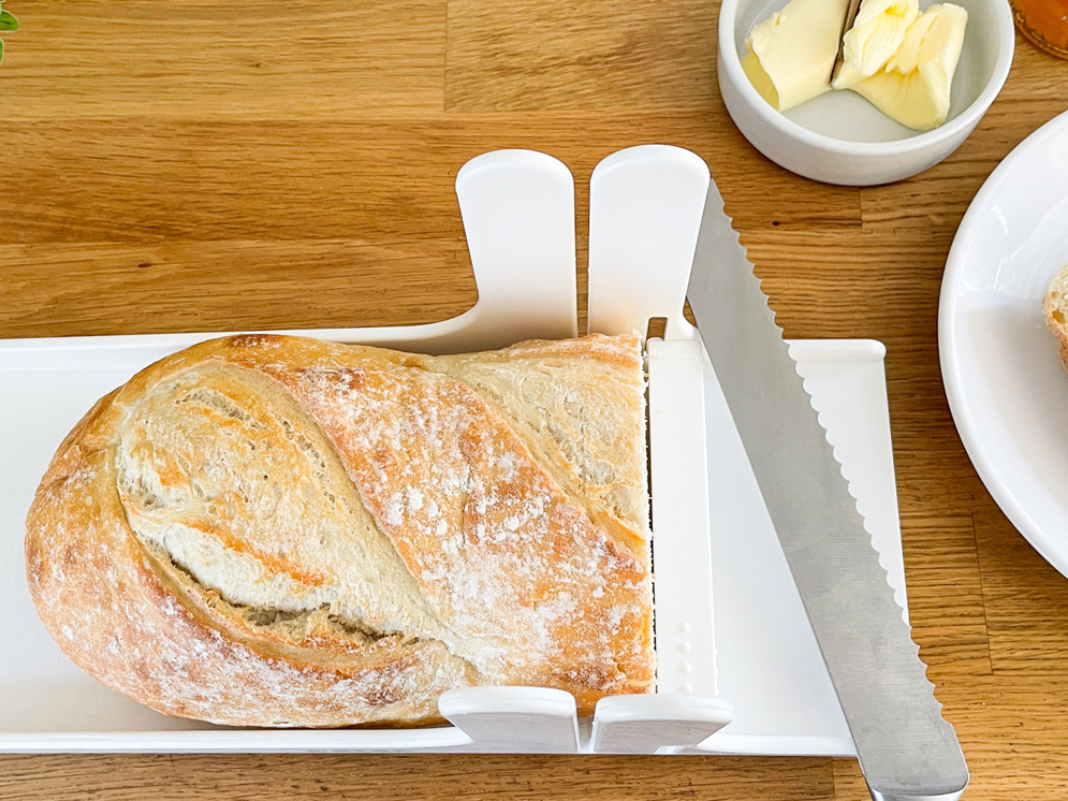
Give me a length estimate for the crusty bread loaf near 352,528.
180 mm
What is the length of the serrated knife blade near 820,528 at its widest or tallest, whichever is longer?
195 mm
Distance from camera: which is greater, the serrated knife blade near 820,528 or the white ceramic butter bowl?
the white ceramic butter bowl
